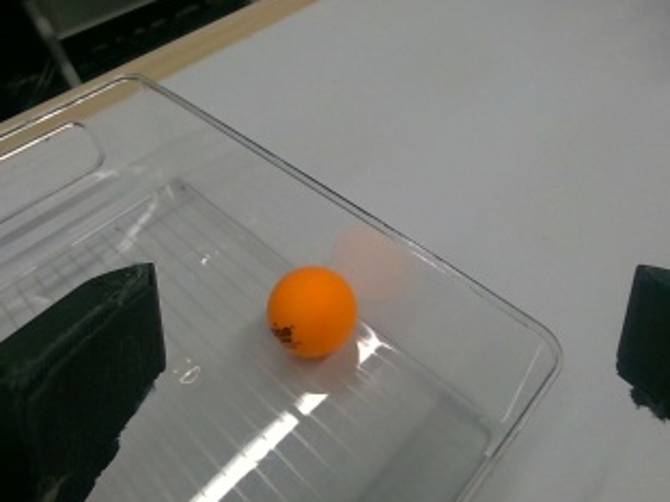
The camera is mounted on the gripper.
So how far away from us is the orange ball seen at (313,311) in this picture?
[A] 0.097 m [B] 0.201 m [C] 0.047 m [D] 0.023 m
B
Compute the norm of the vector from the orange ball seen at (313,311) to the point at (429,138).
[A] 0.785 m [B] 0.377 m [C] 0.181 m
C
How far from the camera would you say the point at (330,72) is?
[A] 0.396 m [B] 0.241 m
A
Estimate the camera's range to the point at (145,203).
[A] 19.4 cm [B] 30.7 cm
B
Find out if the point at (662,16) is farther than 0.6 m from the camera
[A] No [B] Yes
A
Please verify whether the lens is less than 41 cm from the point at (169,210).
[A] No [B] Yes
B
